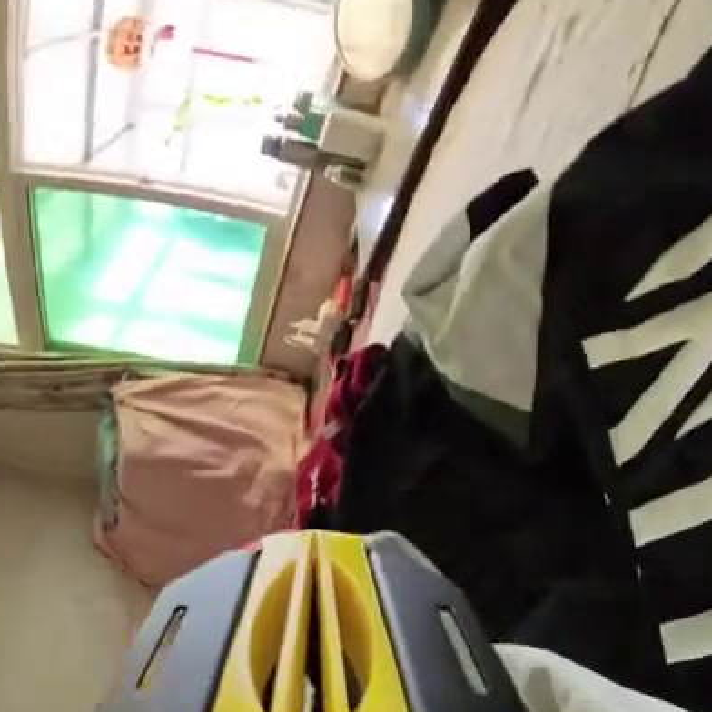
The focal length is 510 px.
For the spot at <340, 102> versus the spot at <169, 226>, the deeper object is the spot at <169, 226>.
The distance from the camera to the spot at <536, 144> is 0.5 m.
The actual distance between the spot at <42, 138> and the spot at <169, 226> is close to 0.5 m.
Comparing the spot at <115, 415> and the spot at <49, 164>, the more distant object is the spot at <115, 415>.
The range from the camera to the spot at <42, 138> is 1.5 m.
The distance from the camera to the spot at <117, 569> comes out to 2.1 m.
